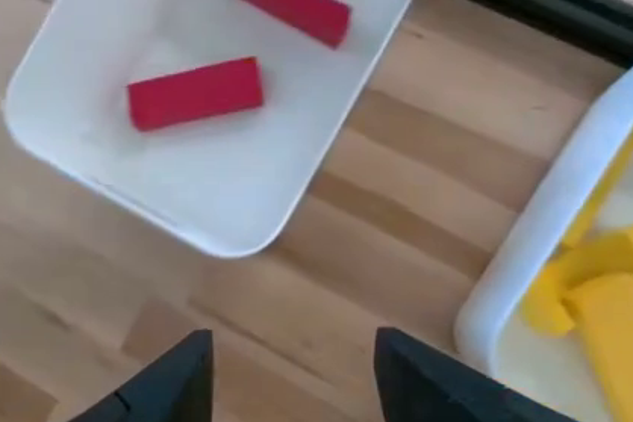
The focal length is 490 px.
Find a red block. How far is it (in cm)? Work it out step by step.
Location: (208, 91)
Edges: (130, 108), (259, 80)
Apparent size = √((259 - 130)² + (108 - 80)²) = 132 px
Real size ≈ 7.5 cm
Distance = focal length · real size / apparent size = 490 · 7.5 / 132 = 27.8 cm
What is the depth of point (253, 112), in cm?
28.9
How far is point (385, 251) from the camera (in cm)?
27.9
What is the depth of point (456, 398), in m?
0.072
